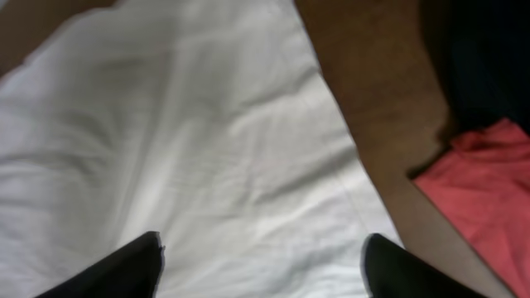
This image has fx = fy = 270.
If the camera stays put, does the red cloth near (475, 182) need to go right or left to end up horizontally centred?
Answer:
Left
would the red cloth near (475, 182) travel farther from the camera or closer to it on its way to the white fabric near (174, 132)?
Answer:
Farther
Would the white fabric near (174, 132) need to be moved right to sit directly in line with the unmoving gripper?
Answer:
Yes
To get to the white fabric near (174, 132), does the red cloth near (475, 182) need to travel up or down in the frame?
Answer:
Up
